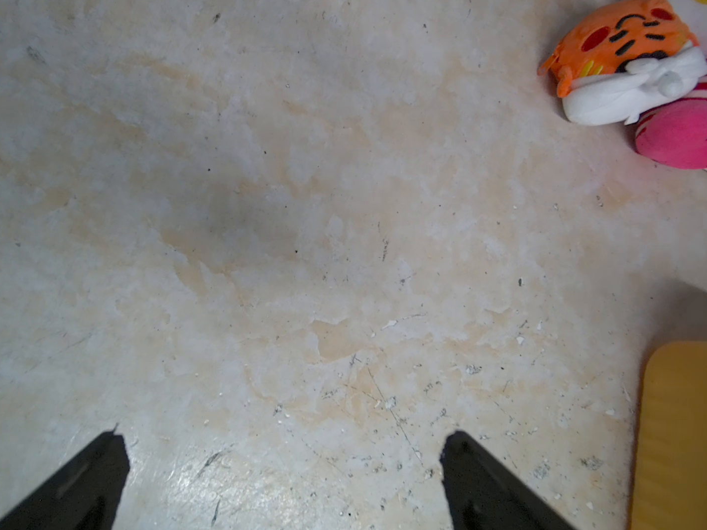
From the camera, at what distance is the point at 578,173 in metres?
0.363

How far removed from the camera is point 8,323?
0.557ft

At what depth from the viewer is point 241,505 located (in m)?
0.216

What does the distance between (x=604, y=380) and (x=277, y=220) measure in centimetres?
32.1

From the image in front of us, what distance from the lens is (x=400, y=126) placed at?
292 millimetres

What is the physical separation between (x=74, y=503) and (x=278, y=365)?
16.8 cm

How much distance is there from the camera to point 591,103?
0.331m

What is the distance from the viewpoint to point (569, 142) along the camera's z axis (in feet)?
1.188

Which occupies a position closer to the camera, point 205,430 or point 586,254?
point 205,430

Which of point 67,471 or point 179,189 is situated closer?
point 67,471

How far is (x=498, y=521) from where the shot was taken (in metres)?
0.084

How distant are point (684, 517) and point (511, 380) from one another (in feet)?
0.489

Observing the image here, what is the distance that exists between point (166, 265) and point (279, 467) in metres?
0.152

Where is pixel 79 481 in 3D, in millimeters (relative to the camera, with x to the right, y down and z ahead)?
(-64, 48, 69)

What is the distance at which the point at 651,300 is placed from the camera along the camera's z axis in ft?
1.249

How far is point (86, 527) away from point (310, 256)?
19.3 centimetres

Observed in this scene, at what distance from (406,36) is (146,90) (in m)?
0.223

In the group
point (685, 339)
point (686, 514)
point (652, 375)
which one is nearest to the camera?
point (686, 514)

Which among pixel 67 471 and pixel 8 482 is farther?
pixel 8 482

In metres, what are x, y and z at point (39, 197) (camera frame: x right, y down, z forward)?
(-0.202, -0.041, 0.181)

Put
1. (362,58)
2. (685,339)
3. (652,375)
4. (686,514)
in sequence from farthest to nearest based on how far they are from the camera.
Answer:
(685,339), (652,375), (686,514), (362,58)

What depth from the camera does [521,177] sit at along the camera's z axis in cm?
33.5

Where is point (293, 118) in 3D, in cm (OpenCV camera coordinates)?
(-4.9, -10.7, 25.5)
